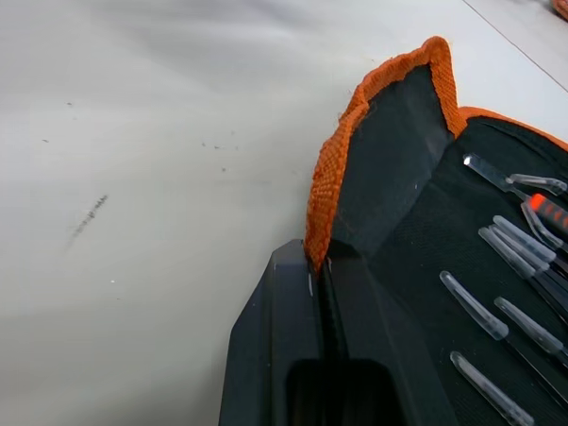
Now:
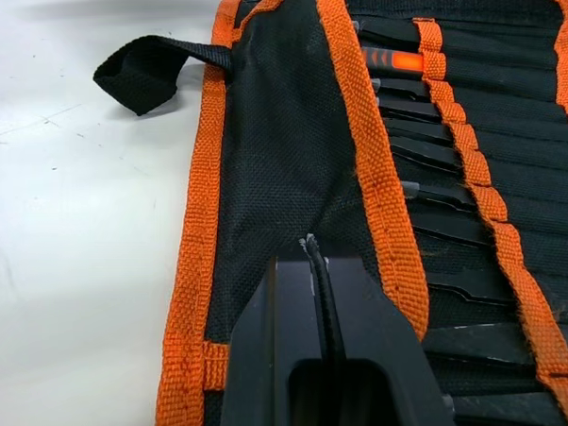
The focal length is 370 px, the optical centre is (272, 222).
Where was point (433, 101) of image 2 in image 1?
out of view
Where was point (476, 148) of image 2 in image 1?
out of view
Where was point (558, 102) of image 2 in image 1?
out of view
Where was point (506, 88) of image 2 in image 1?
out of view
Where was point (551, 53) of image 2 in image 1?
out of view
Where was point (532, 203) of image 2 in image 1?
out of view
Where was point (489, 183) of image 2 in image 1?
out of view
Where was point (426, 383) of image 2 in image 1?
on the gripper
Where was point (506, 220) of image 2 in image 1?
out of view
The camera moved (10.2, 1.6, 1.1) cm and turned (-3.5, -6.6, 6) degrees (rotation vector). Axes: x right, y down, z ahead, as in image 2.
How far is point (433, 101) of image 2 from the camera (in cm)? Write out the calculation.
Same point in image 1: out of view, so can't triangulate
Depth ≈ 14.1 cm
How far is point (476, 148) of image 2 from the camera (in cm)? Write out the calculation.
Same point in image 1: out of view, so can't triangulate
Depth ≈ 12.9 cm
